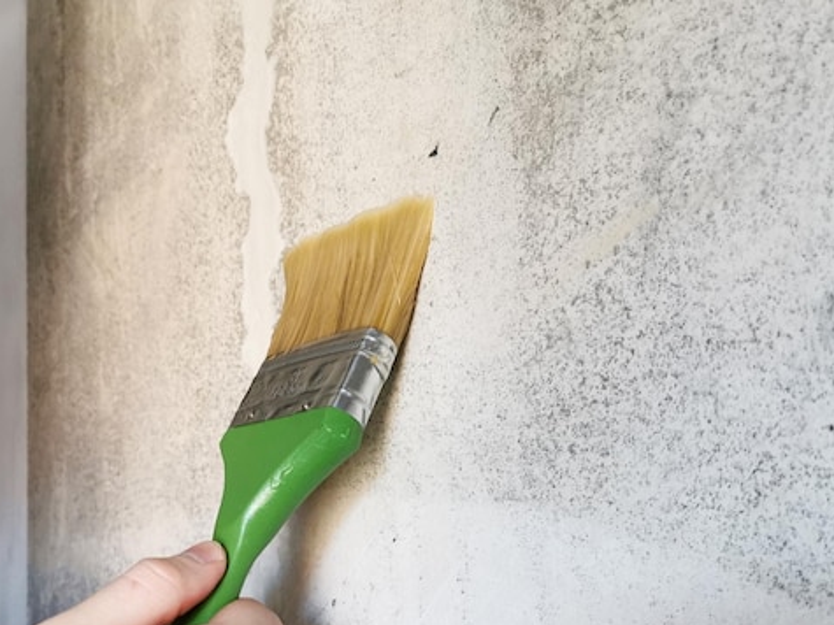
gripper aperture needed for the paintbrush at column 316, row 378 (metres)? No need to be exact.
~0.04 metres
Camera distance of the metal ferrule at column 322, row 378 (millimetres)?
~469 millimetres
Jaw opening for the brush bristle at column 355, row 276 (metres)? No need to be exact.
~0.05 metres
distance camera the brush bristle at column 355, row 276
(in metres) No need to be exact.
~0.49 metres
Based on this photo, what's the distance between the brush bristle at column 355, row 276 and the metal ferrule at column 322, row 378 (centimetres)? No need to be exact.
~4 centimetres
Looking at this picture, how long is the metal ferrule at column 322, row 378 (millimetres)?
~57 millimetres
